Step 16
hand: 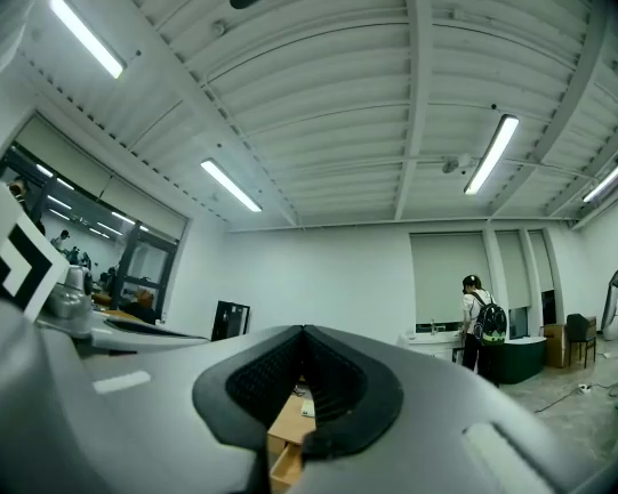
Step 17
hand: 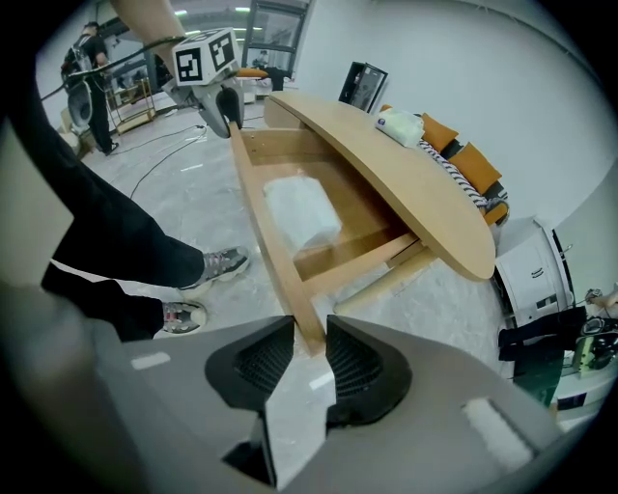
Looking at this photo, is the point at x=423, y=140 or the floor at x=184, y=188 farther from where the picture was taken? The point at x=423, y=140.
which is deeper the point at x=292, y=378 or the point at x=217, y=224 The point at x=217, y=224.
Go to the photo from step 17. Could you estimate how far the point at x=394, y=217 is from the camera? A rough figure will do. 1 foot.
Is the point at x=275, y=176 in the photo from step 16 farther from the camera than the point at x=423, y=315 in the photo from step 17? Yep.
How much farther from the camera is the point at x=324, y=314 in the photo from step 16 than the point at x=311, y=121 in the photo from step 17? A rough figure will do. 8 feet.
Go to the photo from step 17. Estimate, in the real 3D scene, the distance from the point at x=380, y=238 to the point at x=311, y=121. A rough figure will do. 1 foot.
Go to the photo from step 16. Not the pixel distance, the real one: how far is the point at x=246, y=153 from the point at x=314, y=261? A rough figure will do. 7 feet.
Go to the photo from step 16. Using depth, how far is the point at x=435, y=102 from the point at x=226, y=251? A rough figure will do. 15 feet.
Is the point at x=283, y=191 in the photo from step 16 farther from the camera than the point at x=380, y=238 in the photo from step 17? Yep.
